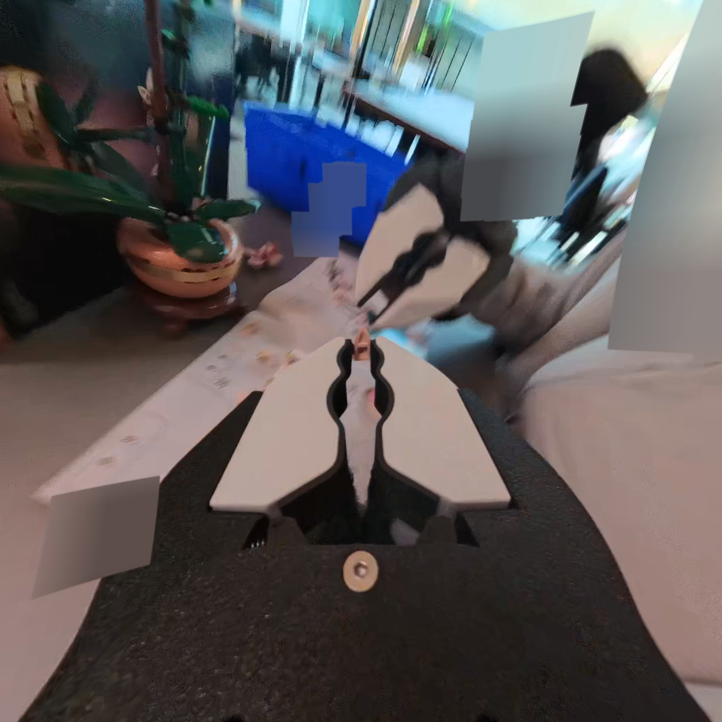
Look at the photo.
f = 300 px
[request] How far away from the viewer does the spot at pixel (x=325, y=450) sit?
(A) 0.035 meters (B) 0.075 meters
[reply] B
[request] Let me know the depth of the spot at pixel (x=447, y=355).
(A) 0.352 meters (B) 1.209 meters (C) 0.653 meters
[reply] A
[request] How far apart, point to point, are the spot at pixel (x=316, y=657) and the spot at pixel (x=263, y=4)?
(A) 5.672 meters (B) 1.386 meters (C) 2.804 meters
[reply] A
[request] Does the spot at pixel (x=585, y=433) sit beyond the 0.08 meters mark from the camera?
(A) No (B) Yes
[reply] B
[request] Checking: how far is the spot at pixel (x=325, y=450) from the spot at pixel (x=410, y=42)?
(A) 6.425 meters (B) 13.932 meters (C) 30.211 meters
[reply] A
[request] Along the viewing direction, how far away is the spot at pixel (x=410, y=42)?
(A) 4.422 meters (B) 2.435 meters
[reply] A
